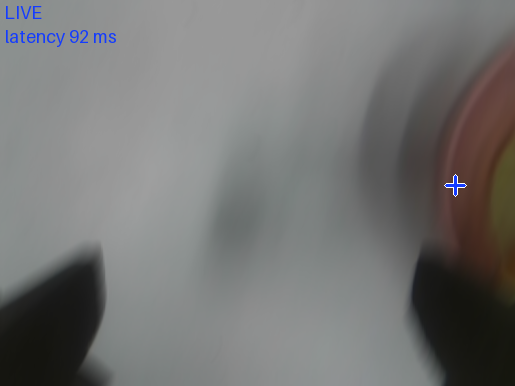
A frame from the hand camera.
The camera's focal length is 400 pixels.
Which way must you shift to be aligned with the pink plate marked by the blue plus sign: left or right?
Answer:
right
